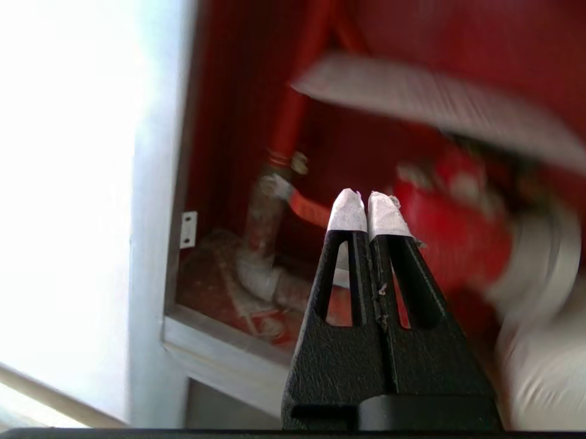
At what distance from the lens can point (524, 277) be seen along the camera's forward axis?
30.0 cm

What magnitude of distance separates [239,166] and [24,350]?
0.865 metres

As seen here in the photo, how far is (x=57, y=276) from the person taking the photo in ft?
2.652

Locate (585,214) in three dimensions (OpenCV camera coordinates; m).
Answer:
(0.285, -0.005, 0.357)

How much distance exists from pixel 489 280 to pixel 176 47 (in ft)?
0.957

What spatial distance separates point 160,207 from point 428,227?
21.3cm

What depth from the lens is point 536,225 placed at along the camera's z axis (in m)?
0.303

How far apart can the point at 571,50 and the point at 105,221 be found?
67.9cm

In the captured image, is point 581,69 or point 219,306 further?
point 219,306

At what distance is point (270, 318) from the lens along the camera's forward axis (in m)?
0.439

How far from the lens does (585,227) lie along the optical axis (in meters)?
0.362

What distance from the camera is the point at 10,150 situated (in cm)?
68.1

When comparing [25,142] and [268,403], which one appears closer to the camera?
[268,403]

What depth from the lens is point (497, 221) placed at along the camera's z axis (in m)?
0.302

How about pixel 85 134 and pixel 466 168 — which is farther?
pixel 85 134

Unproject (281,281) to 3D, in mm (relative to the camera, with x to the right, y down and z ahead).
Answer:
(-11, 68, 433)

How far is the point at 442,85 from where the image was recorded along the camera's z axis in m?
0.297

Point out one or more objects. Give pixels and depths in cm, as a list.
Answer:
- red valve (458, 231): 30.0 cm
